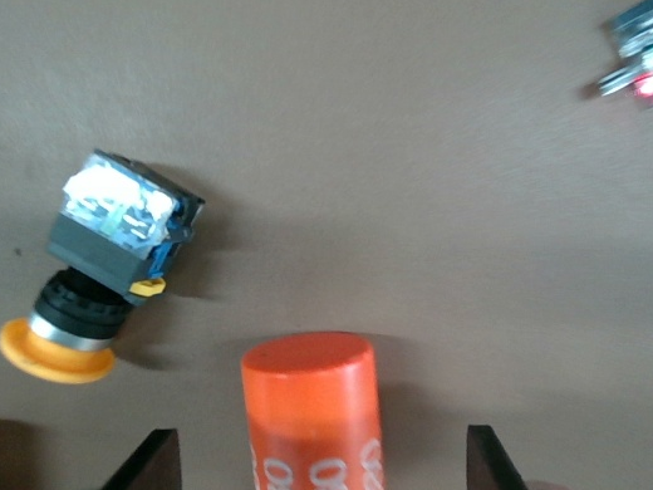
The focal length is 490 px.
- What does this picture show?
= It shows an orange cylinder with white lettering between my two dark gripper fingers, with a yellow-capped push-button switch to the left and a partly visible shiny object at the top right, all on a plain greyish-brown surface.
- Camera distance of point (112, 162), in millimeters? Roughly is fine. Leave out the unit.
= 167
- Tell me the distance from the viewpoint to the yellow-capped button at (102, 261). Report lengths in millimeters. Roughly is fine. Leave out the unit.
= 170
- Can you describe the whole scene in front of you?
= I'm looking at a plain greyish-brown surface, with the dark tips of my gripper at the bottom edge and an orange cylinder with white lettering between them. To the left lies a push-button switch with a yellow cap, a black collar and a dark body with a clear, shiny part. At the top right corner, a shiny object with a bright pinkish-red spot is cut off by the edge of the view.
